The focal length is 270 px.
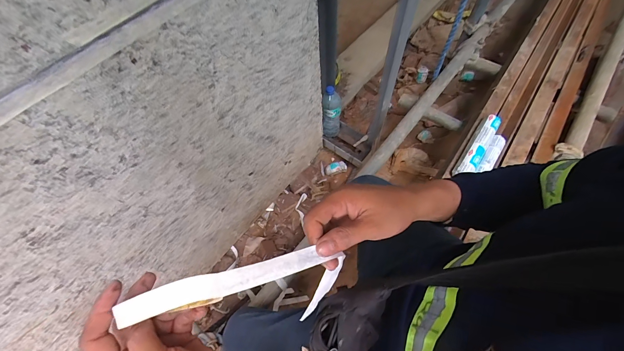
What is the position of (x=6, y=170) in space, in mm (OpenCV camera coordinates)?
(-400, -7, 359)

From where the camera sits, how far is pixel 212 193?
75.7 cm

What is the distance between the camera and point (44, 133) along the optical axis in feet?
1.213

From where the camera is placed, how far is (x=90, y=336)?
22.4 centimetres

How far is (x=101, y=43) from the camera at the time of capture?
0.363 metres

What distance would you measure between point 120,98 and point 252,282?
1.219 feet

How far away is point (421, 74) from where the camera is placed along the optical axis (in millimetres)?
1507

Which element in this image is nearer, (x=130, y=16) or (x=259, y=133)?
(x=130, y=16)

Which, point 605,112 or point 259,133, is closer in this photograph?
point 259,133

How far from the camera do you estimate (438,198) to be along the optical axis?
1.038 ft

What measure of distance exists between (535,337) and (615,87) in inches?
82.47

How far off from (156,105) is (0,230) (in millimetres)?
280

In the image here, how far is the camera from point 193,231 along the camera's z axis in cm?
78.7

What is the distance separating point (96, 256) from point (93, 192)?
167 mm

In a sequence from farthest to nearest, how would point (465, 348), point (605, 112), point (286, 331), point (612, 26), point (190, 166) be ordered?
point (612, 26)
point (605, 112)
point (190, 166)
point (286, 331)
point (465, 348)

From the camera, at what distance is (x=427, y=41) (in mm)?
1655

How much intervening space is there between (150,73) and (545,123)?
1.121 m

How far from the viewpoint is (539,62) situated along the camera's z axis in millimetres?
1101

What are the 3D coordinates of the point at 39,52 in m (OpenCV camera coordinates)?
(-0.318, -0.144, 0.320)

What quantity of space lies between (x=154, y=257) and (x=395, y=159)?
1021 millimetres

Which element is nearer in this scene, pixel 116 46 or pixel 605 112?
pixel 116 46

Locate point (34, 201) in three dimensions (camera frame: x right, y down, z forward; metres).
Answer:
(-0.412, 0.038, 0.407)

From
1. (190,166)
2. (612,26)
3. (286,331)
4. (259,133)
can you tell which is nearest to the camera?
(286,331)
